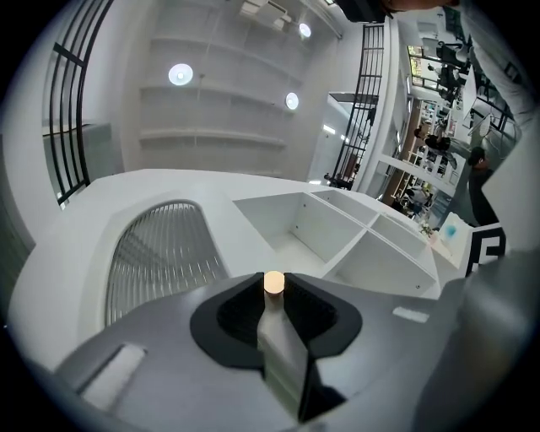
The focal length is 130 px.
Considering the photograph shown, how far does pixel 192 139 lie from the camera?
113.63 inches

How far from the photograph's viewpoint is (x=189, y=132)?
274.9 centimetres

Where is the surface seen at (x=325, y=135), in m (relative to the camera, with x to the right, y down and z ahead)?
(2.178, -3.178, 4.467)

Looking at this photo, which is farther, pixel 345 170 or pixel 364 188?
pixel 345 170

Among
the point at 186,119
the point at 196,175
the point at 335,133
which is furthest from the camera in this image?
the point at 335,133

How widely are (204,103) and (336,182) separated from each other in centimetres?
452.6

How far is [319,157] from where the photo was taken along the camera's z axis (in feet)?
15.98

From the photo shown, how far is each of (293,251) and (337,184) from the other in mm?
4069

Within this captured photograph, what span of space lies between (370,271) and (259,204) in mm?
480

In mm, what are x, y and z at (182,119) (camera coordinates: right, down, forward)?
(-2320, -2468, 2468)

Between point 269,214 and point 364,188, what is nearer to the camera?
point 269,214

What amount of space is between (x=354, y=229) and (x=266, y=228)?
34.5 centimetres

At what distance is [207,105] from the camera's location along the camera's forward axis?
8.417ft

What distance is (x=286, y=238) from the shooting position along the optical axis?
2.055 ft

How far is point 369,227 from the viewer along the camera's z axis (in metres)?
0.40

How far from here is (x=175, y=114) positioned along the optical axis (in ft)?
7.56

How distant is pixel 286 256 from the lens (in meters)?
0.52
